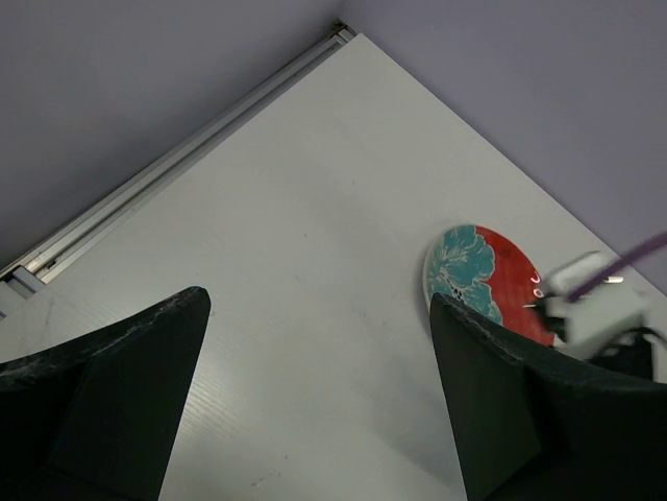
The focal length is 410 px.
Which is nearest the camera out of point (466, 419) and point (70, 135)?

point (466, 419)

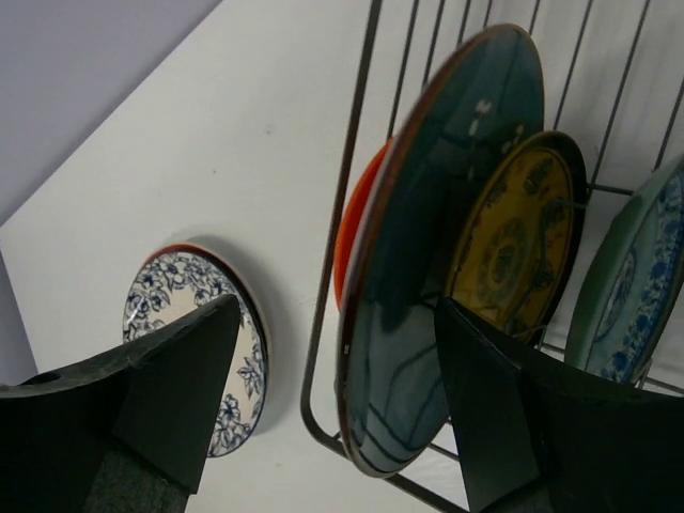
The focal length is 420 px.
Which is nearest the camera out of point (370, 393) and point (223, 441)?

point (370, 393)

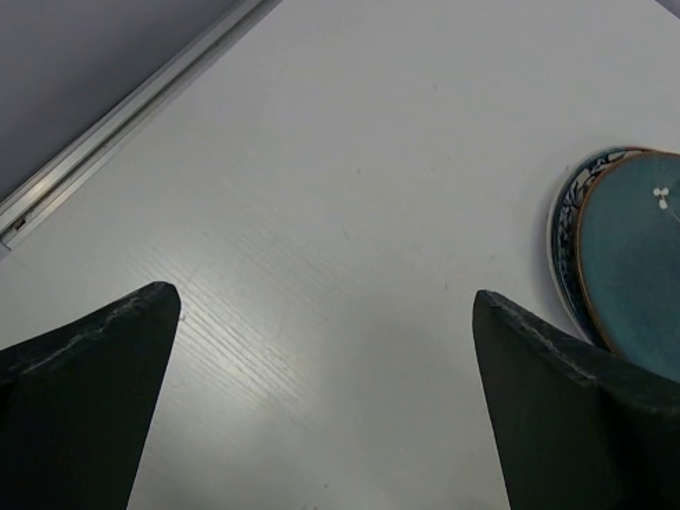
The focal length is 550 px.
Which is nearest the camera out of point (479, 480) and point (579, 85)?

point (479, 480)

